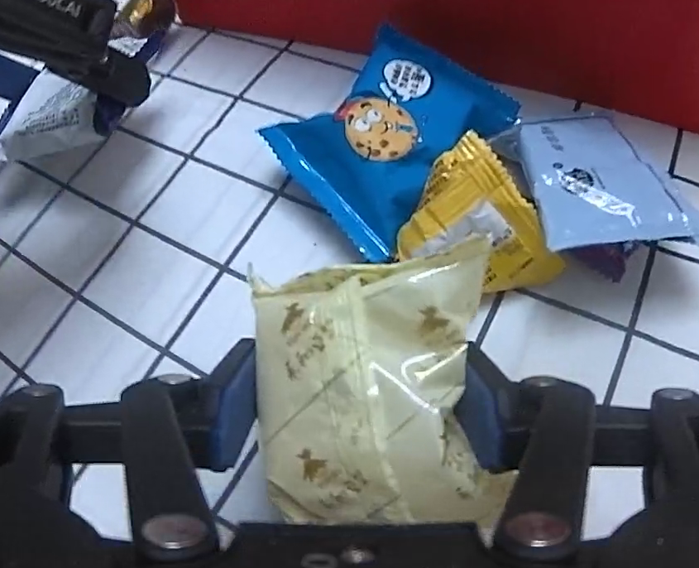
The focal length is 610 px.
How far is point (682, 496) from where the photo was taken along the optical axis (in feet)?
0.198

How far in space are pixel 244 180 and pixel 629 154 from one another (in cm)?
15.0

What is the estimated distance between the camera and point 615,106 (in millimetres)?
240

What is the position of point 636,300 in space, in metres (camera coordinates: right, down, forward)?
(0.100, 0.008, 0.200)

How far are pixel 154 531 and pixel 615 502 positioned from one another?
0.505ft

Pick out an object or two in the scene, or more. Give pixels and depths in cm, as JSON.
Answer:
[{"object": "blue cookie packet", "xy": [381, 135], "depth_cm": 20.9}, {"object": "light blue packet", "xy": [596, 176], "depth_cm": 19.2}, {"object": "pale yellow snack packet", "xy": [365, 392], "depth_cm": 12.2}]

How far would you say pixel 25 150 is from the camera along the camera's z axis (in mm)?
221

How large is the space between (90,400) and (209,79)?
0.161 metres

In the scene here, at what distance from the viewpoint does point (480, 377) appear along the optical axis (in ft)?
0.373

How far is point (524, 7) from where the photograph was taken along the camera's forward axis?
0.214 metres

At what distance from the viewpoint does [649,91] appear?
0.737 ft

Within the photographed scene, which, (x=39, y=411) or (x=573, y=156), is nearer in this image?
(x=39, y=411)

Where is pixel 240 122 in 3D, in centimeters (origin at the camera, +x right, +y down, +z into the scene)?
(-4.8, -7.0, 26.1)

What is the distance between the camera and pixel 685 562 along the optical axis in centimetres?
5.0

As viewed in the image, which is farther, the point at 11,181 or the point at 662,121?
the point at 11,181

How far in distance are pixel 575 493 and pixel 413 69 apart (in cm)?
19.4

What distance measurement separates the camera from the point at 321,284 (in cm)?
13.6

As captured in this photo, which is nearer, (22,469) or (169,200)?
(22,469)
